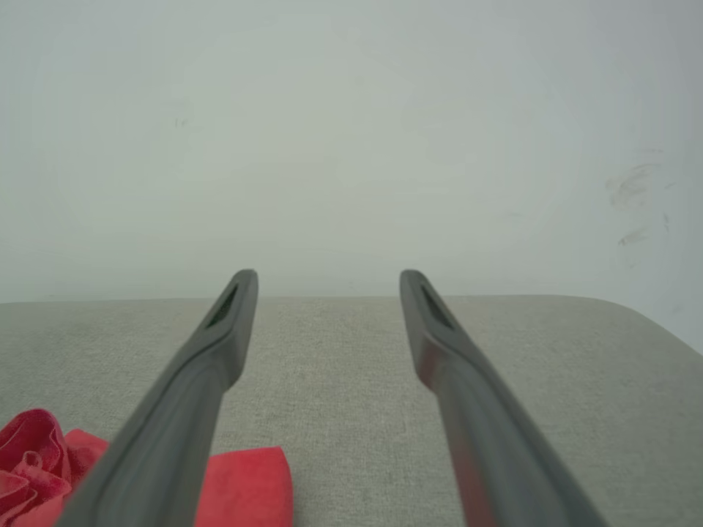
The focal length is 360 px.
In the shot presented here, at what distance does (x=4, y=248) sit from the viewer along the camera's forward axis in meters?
0.68

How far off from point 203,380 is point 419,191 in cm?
57.5

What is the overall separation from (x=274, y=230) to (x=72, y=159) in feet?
1.30

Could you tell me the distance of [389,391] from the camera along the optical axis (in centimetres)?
31.8

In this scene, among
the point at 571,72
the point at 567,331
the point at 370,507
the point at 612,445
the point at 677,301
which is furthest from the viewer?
the point at 677,301

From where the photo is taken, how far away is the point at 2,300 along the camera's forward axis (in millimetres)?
735

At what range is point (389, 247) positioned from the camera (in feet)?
2.13

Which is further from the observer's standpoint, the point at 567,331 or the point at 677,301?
the point at 677,301

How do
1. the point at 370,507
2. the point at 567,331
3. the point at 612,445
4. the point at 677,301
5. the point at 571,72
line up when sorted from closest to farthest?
the point at 370,507 < the point at 612,445 < the point at 567,331 < the point at 571,72 < the point at 677,301

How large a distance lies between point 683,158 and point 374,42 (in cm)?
51.4

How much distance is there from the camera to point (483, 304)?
481 mm

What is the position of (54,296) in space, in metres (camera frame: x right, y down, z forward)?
(-0.647, 0.073, 0.722)

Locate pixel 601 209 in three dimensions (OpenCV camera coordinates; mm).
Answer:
(409, -89, 614)

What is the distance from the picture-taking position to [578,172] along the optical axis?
1.943 ft

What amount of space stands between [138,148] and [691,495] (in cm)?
78.3

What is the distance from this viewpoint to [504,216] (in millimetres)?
623

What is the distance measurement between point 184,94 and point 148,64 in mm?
73

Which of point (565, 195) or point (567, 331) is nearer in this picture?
point (567, 331)

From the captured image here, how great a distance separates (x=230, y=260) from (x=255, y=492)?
515 mm

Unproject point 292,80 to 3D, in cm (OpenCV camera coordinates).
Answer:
(-9.3, -28.8, 55.2)

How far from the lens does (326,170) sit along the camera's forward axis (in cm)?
60.3

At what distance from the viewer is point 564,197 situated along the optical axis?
608 mm

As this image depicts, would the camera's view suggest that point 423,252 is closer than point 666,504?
No
